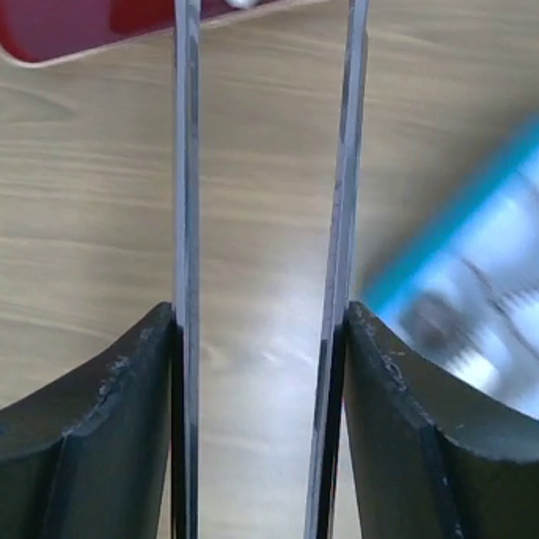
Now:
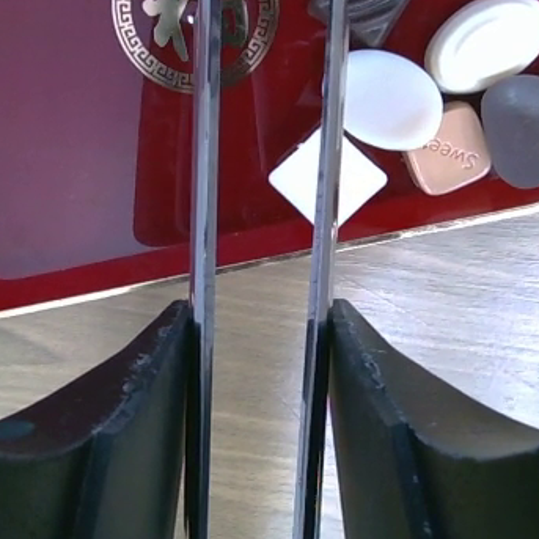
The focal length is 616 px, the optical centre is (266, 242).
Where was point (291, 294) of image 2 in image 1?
[225, 66]
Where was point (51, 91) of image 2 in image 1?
out of view
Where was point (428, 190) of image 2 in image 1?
out of view
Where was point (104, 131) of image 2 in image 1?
out of view
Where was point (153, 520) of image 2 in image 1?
on the gripper
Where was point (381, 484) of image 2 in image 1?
on the gripper
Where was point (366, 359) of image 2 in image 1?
on the gripper
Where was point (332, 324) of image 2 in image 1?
on the gripper
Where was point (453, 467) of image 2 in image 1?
on the gripper
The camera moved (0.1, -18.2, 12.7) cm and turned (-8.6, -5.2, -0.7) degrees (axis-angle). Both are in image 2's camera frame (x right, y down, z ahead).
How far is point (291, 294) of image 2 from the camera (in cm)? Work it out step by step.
Match in image 1: (225, 66)
Lens distortion: small
Without the rotation = (225, 66) rotated by (8.6, 5.2, 0.7) degrees = (283, -39)
Disparity in y = -39 - 294 = -333 px
Pixels from centre = -39 - 242 = -281 px
Depth = (focal length * move down - pixels from centre * move ahead) / disparity = (616 * (-18.2) - (-281) * 12.7) / (-333) = (-11211.2 - (-3568.7)) / (-333) = -7642.5 / (-333) = 23.0 cm
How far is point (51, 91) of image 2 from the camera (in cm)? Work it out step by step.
Match in image 1: out of view, so can't triangulate
Depth by eye ≈ 21.5 cm
